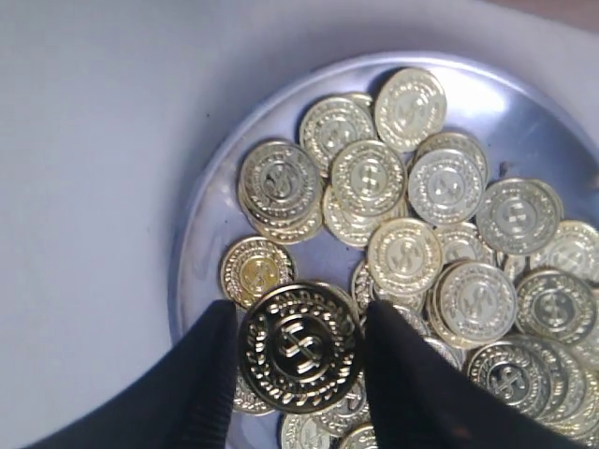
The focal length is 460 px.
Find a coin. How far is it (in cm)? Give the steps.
Location: (410, 105)
Edge pixels: (377, 130), (440, 85)
Apparent span = sqrt((440 - 377)^2 + (130 - 85)^2) = 77 px
Real span ≈ 3.3 cm
Distance = focal length * real span / apparent span = 460 * 3.3 / 77 = 19.7 cm
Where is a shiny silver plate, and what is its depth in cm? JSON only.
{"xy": [531, 139], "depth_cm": 20.9}
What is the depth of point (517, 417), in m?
0.07
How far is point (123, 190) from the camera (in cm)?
20.2
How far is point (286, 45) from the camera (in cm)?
20.8
